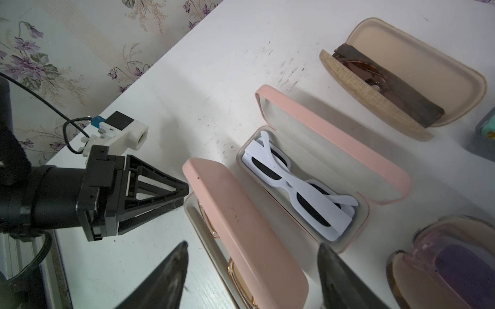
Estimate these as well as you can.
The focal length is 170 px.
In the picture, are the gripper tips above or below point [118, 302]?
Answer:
Above.
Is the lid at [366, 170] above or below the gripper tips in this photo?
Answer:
Above.
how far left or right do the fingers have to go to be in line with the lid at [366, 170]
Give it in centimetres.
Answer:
10.4 centimetres right.
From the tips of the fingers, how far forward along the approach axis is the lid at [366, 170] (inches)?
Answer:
2.7 inches.
